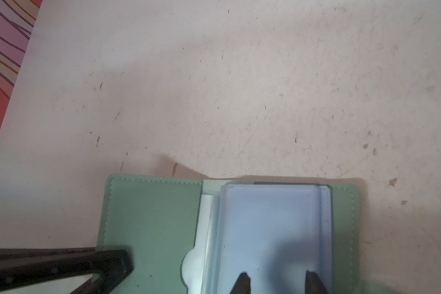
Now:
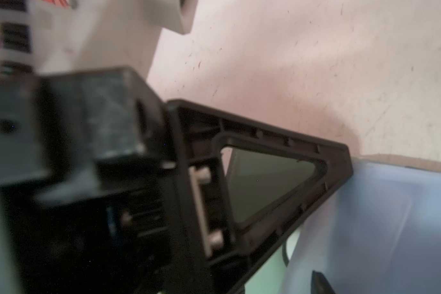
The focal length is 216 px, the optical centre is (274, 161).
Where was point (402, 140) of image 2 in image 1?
[259, 160]
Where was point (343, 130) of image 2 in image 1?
[223, 153]
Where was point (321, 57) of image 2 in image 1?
[207, 91]
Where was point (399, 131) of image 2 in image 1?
[258, 154]
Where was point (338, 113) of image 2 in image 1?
[219, 139]
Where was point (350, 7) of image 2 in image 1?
[228, 54]
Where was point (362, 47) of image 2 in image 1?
[235, 87]
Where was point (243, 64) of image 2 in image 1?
[144, 91]
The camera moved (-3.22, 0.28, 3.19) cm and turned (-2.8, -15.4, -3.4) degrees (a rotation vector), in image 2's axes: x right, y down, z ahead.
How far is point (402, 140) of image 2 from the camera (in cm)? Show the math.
Same point in image 1: (259, 160)
Lens distortion: small
Without the rotation = (259, 160) rotated by (2.8, 15.4, 3.4) degrees = (318, 150)
Disparity in x = 318 - 402 = -84 px
Pixels from centre = 318 - 274 = 44 px
Depth = (focal length × move right - pixels from centre × move ahead) / disparity = (216 × (-3.22) - 44 × 3.19) / (-84) = (-695.52 - 140.36) / (-84) = -835.88 / (-84) = 10.0 cm
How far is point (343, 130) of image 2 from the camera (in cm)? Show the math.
Same point in image 1: (223, 153)
Lens distortion: small
Without the rotation = (223, 153) rotated by (2.8, 15.4, 3.4) degrees = (283, 141)
Disparity in x = 283 - 343 = -60 px
Pixels from centre = 283 - 274 = 9 px
Depth = (focal length × move right - pixels from centre × move ahead) / disparity = (216 × (-3.22) - 9 × 3.19) / (-60) = (-695.52 - 28.71) / (-60) = -724.23 / (-60) = 12.1 cm
